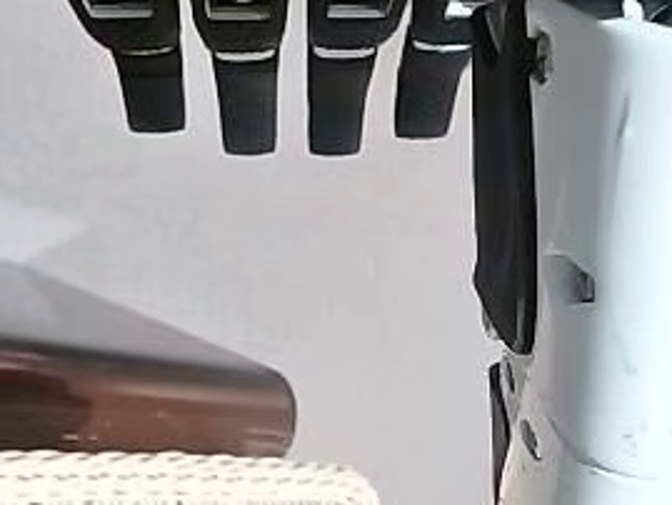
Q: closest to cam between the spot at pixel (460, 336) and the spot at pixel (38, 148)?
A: spot at pixel (38, 148)
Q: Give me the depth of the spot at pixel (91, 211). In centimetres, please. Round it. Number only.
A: 74
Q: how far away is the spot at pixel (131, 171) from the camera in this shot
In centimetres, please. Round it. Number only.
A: 76
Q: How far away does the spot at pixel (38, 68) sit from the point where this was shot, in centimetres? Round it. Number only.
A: 68
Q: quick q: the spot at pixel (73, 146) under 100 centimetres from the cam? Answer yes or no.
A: Yes
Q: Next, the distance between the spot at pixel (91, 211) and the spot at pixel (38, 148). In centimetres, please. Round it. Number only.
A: 8
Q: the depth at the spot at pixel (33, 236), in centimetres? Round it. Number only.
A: 70
